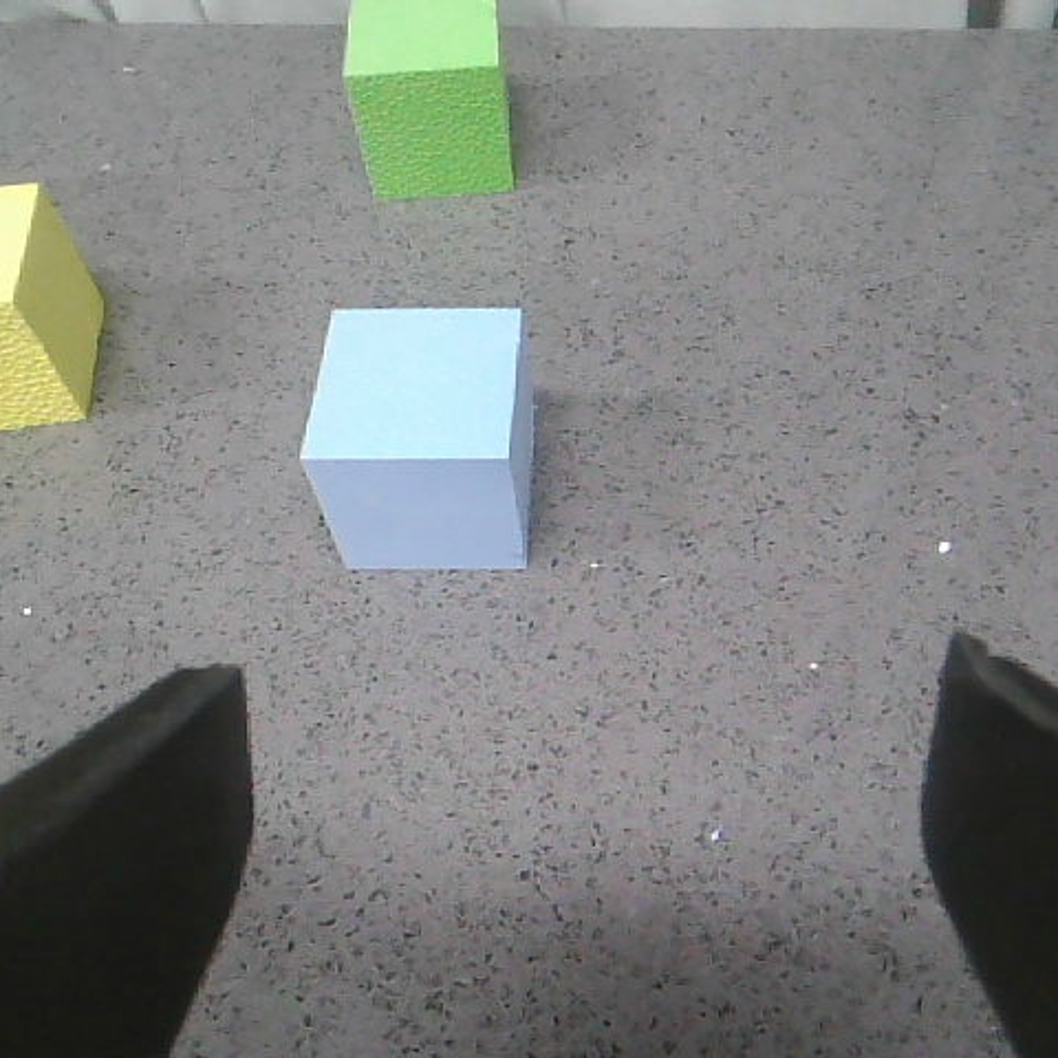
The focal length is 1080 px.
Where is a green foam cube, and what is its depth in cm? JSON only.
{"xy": [422, 71], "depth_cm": 42.2}
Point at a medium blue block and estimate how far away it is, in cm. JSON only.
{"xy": [417, 446], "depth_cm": 30.8}
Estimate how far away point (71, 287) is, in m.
0.403
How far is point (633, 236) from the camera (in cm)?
45.0
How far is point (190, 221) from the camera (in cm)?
46.8
